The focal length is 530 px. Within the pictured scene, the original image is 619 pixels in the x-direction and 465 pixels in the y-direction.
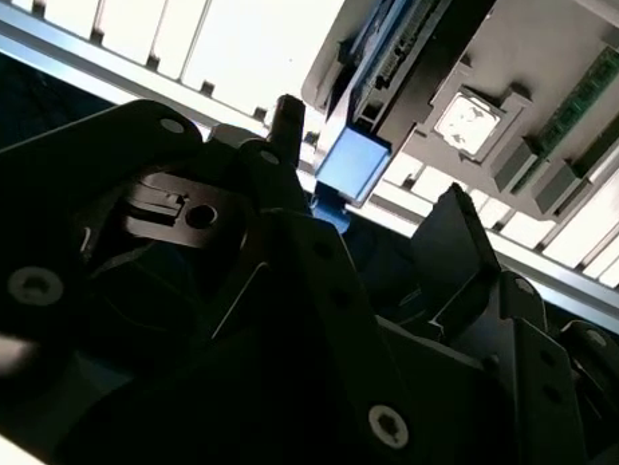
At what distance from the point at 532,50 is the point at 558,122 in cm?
5.0

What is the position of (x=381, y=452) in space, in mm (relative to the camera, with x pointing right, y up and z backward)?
(8, -25, -61)

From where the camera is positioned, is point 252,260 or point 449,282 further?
point 449,282

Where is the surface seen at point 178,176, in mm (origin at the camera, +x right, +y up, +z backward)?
(-25, 11, -102)

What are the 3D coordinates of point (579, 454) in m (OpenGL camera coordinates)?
(0.040, -0.033, -0.078)

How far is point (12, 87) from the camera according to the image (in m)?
1.270

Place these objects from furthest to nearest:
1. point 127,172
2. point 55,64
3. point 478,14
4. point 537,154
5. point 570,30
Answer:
point 55,64 → point 537,154 → point 570,30 → point 478,14 → point 127,172

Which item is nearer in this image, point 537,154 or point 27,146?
point 27,146

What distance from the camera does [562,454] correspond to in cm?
7.6

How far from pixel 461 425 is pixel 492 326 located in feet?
0.104

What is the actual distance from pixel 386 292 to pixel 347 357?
1496mm

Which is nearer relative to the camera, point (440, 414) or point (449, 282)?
point (440, 414)

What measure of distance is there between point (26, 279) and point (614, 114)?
368 mm

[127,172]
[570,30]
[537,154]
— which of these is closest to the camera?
[127,172]

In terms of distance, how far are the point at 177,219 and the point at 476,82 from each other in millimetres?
281

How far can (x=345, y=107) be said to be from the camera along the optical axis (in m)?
0.218

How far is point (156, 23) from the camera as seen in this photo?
34.0cm

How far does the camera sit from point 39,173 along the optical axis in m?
0.081

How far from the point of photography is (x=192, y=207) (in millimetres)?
103

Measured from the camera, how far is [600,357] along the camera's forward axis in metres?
0.113

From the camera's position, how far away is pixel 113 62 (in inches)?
14.07

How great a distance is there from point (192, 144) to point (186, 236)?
0.72 inches

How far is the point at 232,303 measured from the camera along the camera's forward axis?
9.5 centimetres
